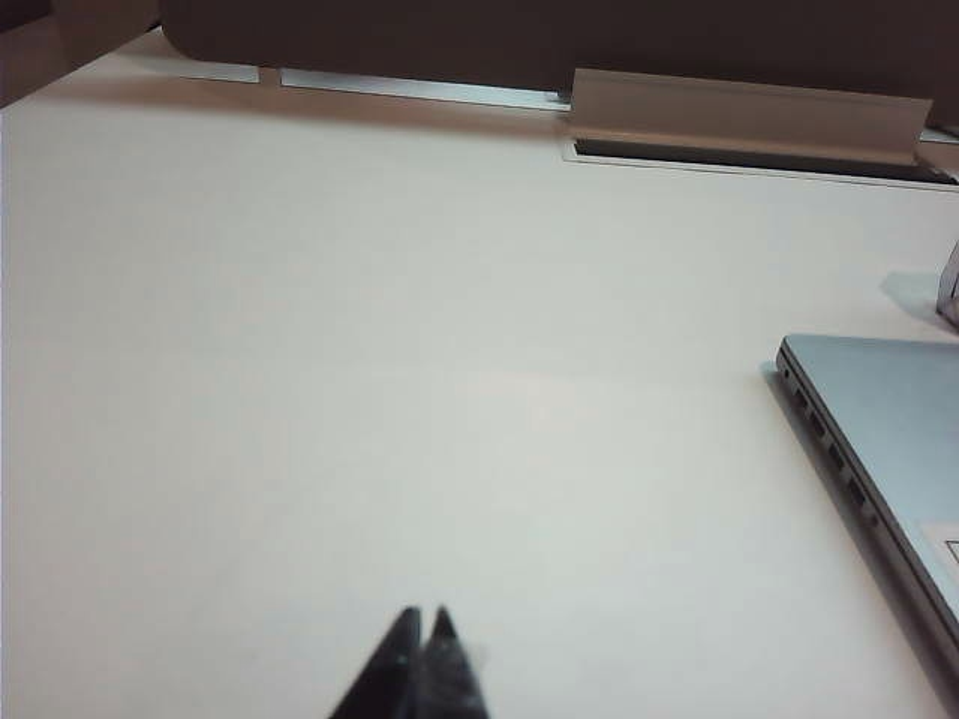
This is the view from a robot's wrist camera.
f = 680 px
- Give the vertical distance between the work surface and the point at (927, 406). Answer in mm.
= 21
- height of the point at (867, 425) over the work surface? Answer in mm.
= 22
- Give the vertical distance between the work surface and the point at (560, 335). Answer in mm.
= 0
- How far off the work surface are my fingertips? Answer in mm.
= 128
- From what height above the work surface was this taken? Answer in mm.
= 214
